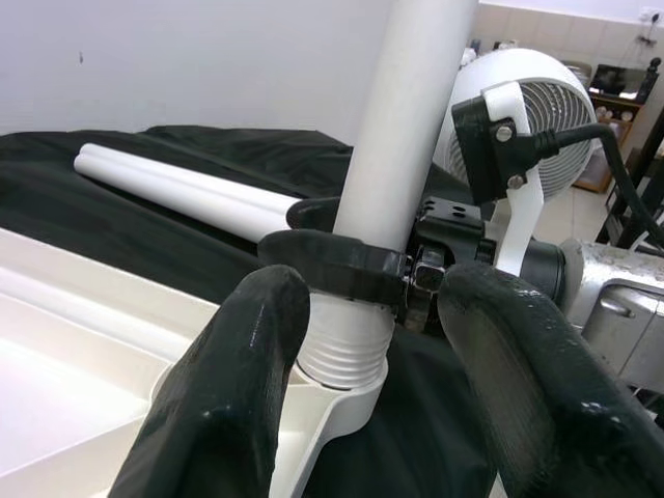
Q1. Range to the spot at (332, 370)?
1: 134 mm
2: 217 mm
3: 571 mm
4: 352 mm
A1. 2

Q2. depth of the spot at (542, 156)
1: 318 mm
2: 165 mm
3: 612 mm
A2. 2

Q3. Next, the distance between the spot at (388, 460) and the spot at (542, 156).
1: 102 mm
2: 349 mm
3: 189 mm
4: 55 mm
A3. 3

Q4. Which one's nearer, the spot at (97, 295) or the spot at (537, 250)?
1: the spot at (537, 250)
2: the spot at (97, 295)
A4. 1

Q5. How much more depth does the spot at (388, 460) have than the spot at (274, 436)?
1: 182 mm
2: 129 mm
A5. 1

